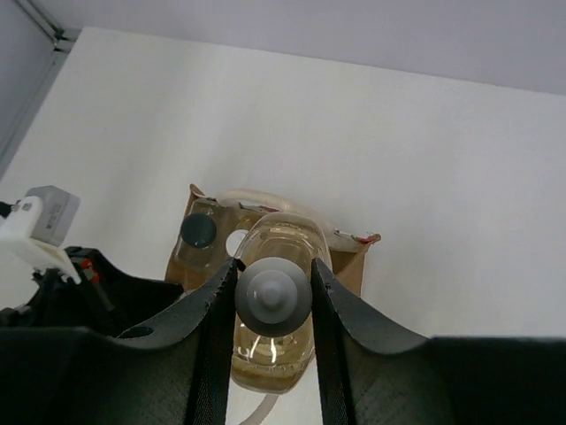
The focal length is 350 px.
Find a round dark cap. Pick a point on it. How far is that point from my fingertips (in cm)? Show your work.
Where the fingertips would meet: pixel (274, 262), depth ≈ 14.9 cm
Round dark cap: pixel (197, 227), depth ≈ 35.3 cm
Ahead = object depth - fingertip depth = 35.3 - 14.9 = 20.4 cm
Right of the fingertips ≈ -8.3 cm
Down from the fingertips ≈ -0.7 cm
Straight-line distance = √(ahead² + right² + down²) = √(20.4² + (-8.3)² + (-0.7)²) = 22.0 cm
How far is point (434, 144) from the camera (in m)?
0.545
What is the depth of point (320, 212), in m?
0.531
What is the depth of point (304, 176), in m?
0.551
